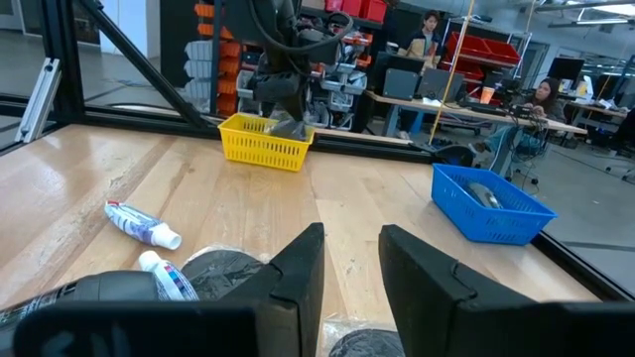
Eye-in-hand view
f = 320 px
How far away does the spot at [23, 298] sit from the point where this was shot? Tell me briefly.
I'd say 0.24 m.

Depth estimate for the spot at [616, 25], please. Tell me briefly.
3.60 m from the camera.

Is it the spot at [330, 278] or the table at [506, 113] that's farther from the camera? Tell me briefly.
The table at [506, 113] is deeper.

